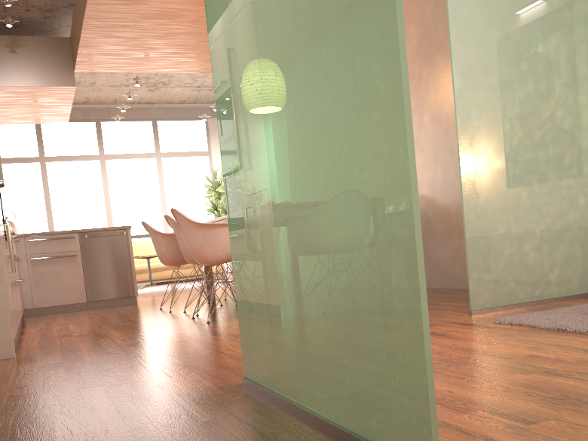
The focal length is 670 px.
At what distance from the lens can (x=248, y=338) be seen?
2.36 m

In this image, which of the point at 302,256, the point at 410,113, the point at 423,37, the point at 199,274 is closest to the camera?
the point at 410,113

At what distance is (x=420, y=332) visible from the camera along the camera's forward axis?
1261mm

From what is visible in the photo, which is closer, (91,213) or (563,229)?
(563,229)

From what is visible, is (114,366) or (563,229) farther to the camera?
(563,229)

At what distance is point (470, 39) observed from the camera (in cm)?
388

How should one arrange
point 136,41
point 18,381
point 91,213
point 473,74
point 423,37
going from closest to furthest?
point 18,381 → point 473,74 → point 423,37 → point 136,41 → point 91,213

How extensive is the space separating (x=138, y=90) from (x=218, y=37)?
996cm

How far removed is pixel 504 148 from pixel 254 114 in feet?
7.50

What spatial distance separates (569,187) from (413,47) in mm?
2439

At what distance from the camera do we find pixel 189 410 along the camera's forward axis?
212cm

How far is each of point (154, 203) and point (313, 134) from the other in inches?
453

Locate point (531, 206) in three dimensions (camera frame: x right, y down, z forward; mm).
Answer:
(1427, -87, 3969)

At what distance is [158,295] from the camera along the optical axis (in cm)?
916

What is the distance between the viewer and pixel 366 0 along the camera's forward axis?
1.38 m

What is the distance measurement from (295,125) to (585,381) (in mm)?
1165

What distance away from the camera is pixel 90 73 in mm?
10614

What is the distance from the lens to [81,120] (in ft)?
41.1

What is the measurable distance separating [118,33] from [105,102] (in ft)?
18.7

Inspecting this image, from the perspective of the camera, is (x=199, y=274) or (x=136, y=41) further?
(x=199, y=274)

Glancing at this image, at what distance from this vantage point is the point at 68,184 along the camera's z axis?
12.3 m

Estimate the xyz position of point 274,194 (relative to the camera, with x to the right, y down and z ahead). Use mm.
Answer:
(-56, -73, 1977)

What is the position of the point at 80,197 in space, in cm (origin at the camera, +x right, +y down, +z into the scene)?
(-388, -39, 1240)
